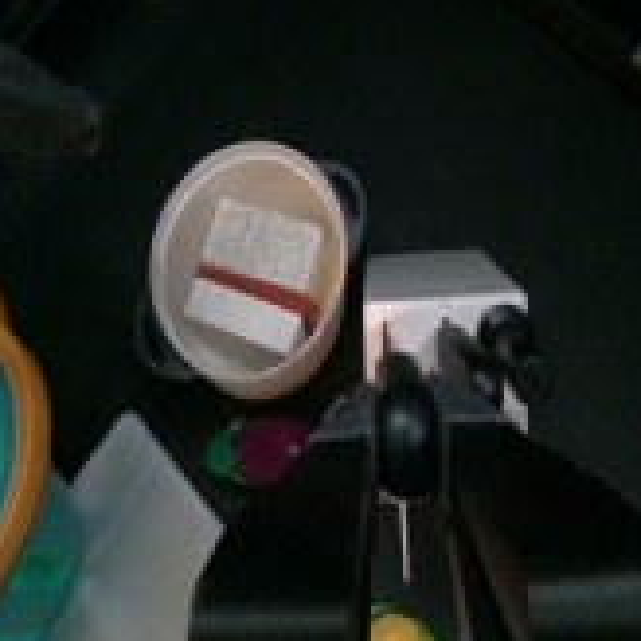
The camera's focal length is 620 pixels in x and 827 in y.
the spot at pixel (392,447) depth (centimeters) = 12.1
the spot at pixel (553,486) depth (centimeters) = 8.8
the spot at pixel (111,209) depth (centimeters) = 44.7
the spot at pixel (256,80) depth (centimeters) = 46.5
the spot at pixel (170,271) depth (centimeters) = 37.9
the spot at pixel (596,236) depth (centimeters) = 39.8
the spot at pixel (435,185) distance to camera (centimeters) = 42.3
